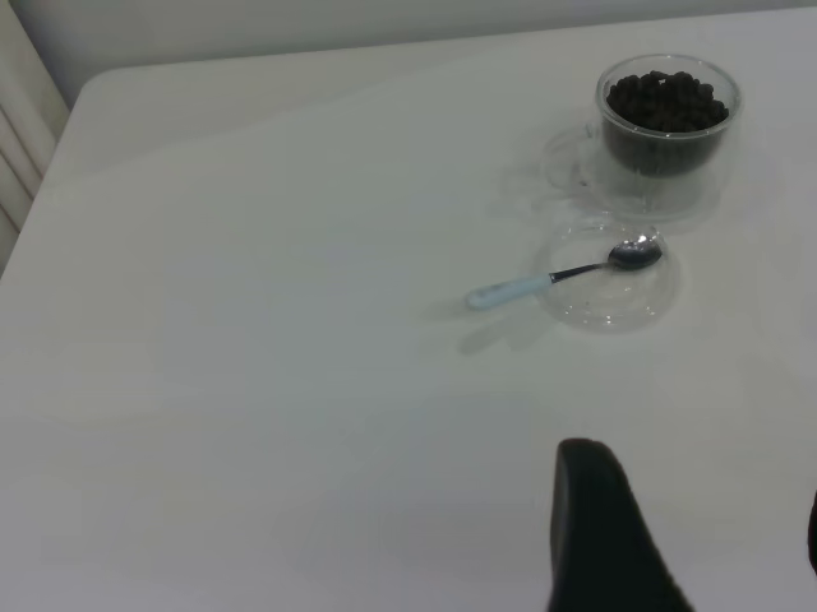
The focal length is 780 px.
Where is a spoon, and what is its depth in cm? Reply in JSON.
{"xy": [631, 255], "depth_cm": 49.7}
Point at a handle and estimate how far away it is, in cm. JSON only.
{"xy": [483, 298], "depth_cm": 47.8}
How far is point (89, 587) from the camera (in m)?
0.393
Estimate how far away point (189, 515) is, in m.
0.413
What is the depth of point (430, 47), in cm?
66.8
